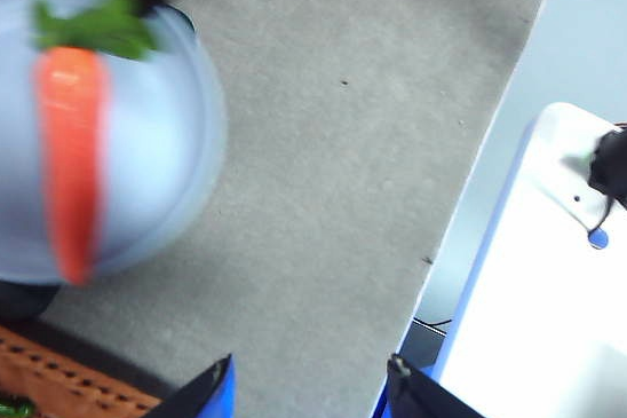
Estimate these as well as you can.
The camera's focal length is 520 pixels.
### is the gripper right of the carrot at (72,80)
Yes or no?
yes

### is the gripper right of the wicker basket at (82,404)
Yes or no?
yes

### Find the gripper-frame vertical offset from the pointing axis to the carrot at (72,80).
up: 68 mm

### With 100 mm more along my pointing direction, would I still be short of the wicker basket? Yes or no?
yes

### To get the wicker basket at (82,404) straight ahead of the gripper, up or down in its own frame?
down

